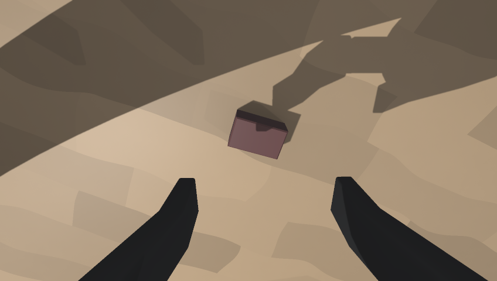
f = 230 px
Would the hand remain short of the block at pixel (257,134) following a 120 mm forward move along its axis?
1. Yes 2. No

2

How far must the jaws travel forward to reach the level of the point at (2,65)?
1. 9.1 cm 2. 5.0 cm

1

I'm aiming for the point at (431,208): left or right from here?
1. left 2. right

2

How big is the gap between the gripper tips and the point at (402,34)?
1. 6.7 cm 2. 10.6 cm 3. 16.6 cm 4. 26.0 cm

3

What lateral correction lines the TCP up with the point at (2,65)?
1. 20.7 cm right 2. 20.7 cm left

2

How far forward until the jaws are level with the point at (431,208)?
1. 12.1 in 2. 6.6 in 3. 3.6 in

3

